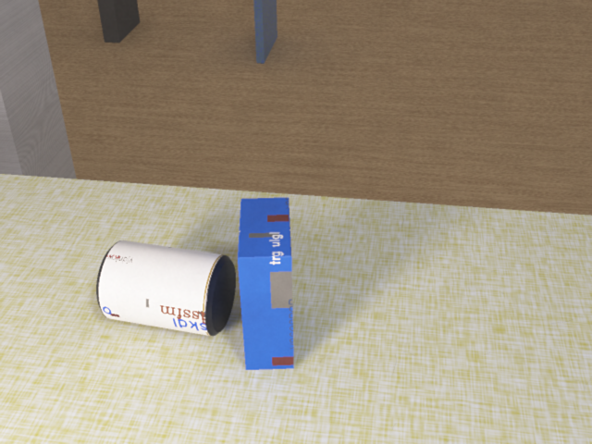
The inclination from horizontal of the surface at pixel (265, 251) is 0 degrees.
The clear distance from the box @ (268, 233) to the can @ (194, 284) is 1.0 centimeters.
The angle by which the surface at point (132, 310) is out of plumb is 2 degrees.
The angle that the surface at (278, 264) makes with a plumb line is 0 degrees.
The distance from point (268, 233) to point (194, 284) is 8.8 centimeters.
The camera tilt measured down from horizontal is 34 degrees.
